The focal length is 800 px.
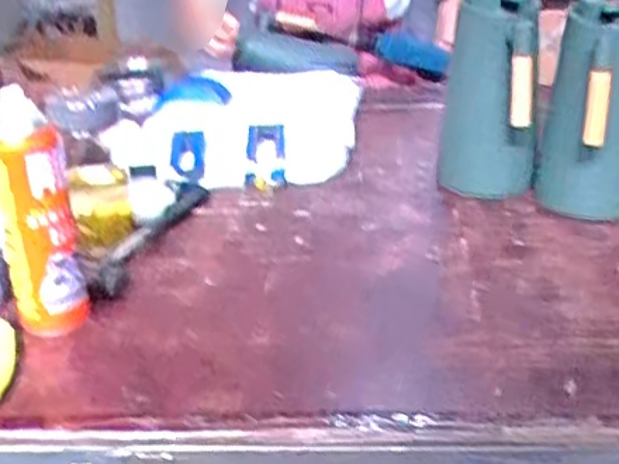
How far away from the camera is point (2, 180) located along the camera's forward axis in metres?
0.724

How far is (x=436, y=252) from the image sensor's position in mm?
905

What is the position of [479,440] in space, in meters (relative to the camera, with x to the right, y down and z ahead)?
(0.132, 0.163, 0.619)

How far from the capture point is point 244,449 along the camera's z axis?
2.089 feet

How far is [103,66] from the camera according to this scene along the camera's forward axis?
5.276ft

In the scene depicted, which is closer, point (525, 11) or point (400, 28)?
point (525, 11)

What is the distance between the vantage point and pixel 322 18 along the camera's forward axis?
5.632ft

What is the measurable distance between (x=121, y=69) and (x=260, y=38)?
1.381 feet

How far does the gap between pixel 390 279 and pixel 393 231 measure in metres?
0.118

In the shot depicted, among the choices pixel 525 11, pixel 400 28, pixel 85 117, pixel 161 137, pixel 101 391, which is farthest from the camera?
pixel 400 28

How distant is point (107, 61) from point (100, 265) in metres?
0.829

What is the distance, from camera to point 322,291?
810 mm

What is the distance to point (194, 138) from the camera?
119.2 cm

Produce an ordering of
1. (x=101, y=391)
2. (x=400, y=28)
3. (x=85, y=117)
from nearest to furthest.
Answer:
1. (x=101, y=391)
2. (x=85, y=117)
3. (x=400, y=28)

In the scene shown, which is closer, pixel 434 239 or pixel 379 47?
pixel 434 239

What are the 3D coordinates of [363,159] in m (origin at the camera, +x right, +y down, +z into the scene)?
(0.083, -0.111, 1.224)

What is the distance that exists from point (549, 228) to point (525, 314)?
0.652 ft

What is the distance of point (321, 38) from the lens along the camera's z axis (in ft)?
5.764

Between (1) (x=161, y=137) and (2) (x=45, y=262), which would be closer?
(2) (x=45, y=262)

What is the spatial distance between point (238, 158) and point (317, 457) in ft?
1.947

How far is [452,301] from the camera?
0.809 metres

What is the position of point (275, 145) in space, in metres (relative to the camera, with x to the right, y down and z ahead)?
(-0.050, -0.125, 1.152)

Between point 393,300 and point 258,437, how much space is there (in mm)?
226
